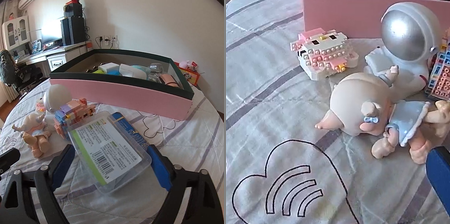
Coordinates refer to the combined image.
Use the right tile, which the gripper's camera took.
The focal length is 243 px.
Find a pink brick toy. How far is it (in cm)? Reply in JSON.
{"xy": [326, 54], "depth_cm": 18.0}
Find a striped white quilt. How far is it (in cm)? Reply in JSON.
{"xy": [259, 103], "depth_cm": 17.0}
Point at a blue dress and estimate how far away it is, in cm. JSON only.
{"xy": [407, 119], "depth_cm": 13.3}
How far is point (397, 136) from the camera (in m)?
0.134
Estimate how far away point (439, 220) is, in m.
0.105
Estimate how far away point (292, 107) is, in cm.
16.7
